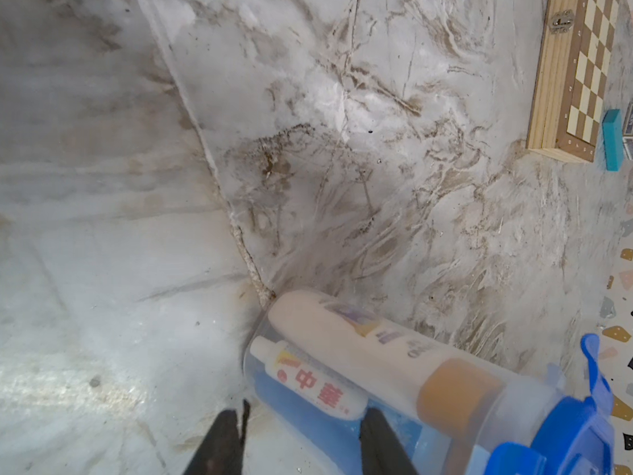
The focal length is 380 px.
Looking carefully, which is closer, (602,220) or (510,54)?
(510,54)

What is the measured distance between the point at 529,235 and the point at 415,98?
26.4cm

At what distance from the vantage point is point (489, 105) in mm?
348

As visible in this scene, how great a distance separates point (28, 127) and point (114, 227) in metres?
0.047

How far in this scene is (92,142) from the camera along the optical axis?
150mm

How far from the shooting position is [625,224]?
2.555 ft

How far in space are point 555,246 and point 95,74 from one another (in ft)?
1.819

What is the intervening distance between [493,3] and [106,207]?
13.52 inches

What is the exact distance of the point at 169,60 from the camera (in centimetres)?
16.3

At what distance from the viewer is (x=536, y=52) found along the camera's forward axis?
392 millimetres

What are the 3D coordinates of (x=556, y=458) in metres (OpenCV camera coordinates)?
(0.073, 0.062, 0.123)

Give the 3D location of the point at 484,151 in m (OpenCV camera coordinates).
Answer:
(0.155, -0.075, 0.356)

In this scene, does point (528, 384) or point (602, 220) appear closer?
point (528, 384)

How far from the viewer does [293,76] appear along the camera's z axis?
206 millimetres

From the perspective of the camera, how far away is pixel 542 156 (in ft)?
1.461

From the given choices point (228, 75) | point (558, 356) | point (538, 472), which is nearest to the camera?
point (538, 472)

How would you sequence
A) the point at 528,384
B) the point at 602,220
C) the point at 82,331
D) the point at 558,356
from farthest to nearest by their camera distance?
1. the point at 602,220
2. the point at 558,356
3. the point at 82,331
4. the point at 528,384

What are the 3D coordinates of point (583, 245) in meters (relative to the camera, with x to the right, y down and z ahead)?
(0.405, 0.009, 0.598)

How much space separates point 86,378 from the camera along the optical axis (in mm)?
166

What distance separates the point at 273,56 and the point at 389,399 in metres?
0.162

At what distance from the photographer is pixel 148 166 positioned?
0.544ft

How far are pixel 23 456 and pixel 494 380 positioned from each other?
18.6 centimetres

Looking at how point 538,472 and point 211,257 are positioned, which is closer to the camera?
point 538,472
